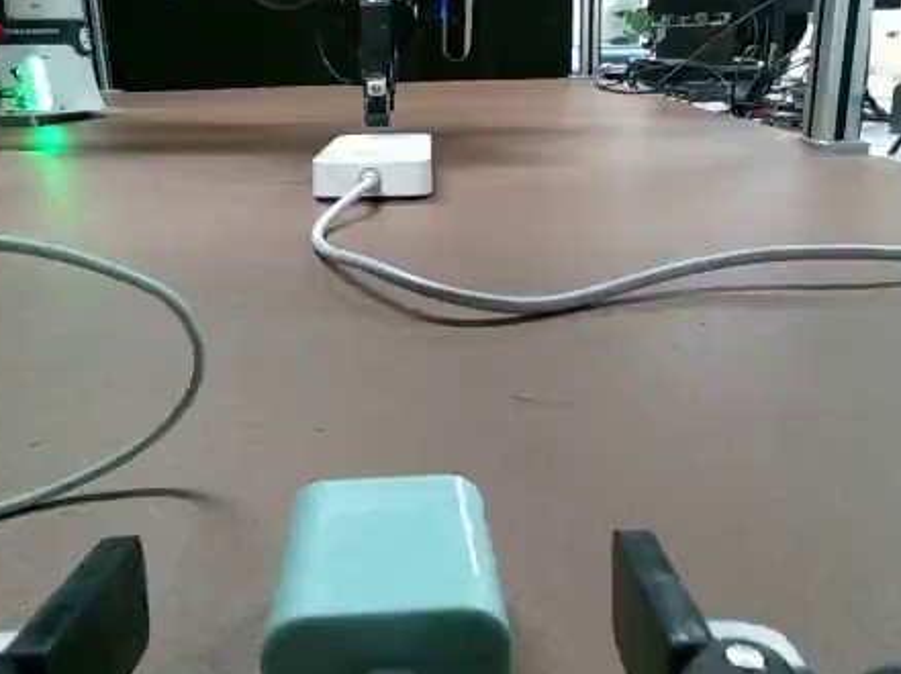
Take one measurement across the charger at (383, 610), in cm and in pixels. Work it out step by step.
Real span: about 4.0 cm
Opposite edges: (271, 612), (506, 608)
Span in the image = sqrt((506 - 271)^2 + (612 - 608)^2) = 235 px
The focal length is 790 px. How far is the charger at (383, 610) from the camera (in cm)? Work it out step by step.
Depth = focal length * real span / span in the image = 790 * 4.0 / 235 = 13.4 cm
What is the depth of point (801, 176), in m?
0.62
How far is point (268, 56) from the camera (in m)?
1.86
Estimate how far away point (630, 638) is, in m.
0.13
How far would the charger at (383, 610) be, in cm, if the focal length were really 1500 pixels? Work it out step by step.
Depth = focal length * real span / span in the image = 1500 * 4.0 / 235 = 25.5 cm
